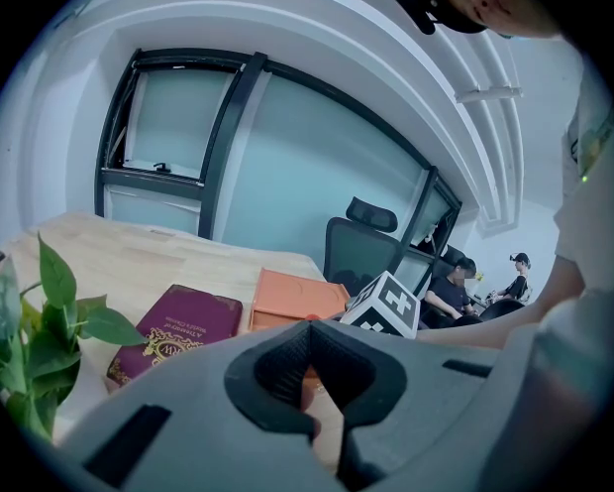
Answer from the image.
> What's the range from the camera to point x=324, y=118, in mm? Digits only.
815
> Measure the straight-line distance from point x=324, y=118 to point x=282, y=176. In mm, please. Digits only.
489
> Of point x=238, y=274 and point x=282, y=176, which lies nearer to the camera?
point x=238, y=274
